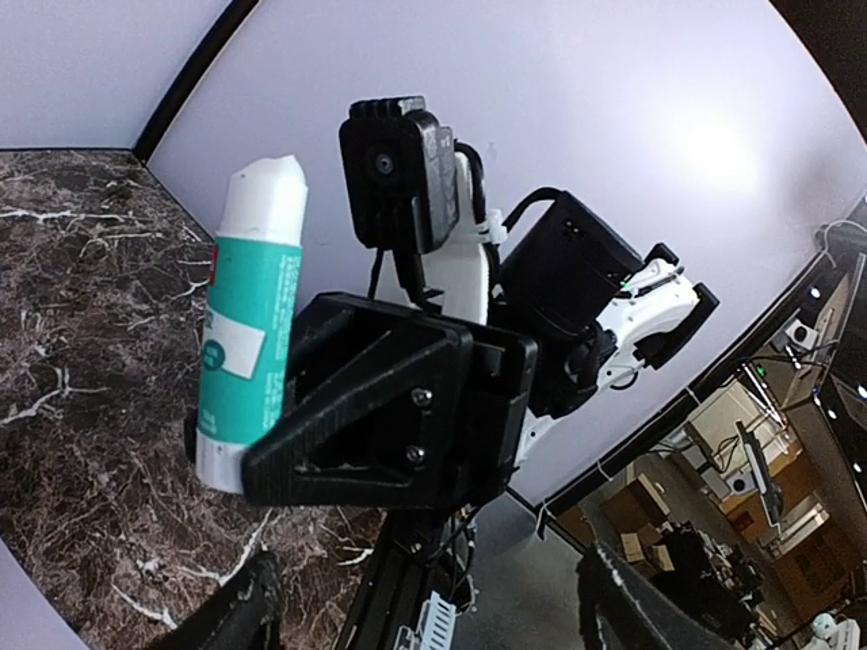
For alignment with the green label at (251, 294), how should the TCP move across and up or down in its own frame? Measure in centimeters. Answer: 4.0 centimeters left, then 5.4 centimeters up
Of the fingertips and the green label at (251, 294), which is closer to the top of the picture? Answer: the green label at (251, 294)
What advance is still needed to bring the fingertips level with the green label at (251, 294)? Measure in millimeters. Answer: about 30 millimeters
